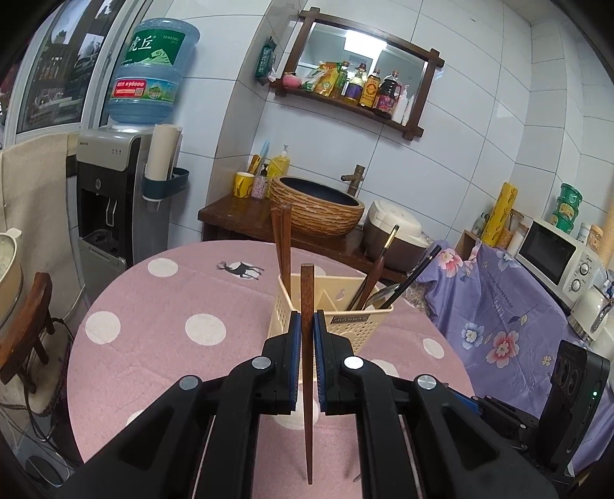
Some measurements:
* **camera range to the spot at pixel (335, 395) (inches):** 2.6
* **the spot at pixel (316, 223) depth from viewpoint (inches):** 31.3
* **range to the spot at pixel (372, 180) (inches):** 43.9
* **more distant: the spot at pixel (257, 239) or the spot at pixel (220, 245):** spot at pixel (257, 239)
* **the spot at pixel (119, 171) z distance from camera (inches):** 19.1
* **the spot at pixel (145, 393) distance from viewpoint (inches):** 8.3
